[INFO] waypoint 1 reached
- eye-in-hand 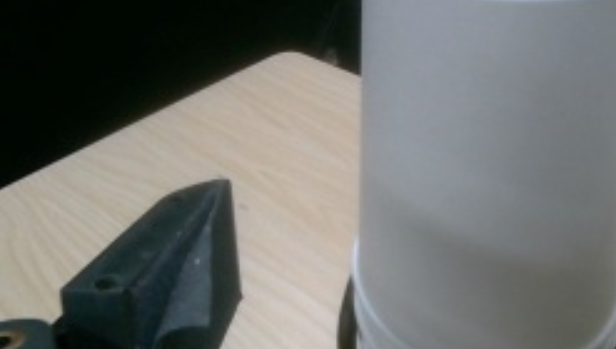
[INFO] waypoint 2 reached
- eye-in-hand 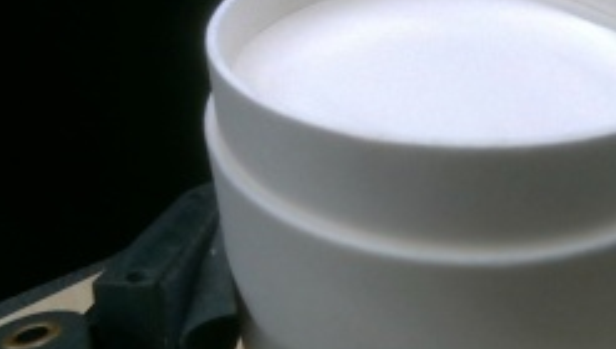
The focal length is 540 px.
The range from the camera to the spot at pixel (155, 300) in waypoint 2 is 6.9 cm.
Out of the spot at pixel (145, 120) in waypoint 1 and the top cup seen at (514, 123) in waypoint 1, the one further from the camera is the spot at pixel (145, 120) in waypoint 1.
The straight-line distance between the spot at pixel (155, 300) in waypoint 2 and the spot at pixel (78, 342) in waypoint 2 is 0.9 cm.
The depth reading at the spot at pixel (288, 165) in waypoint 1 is 46.8 cm.
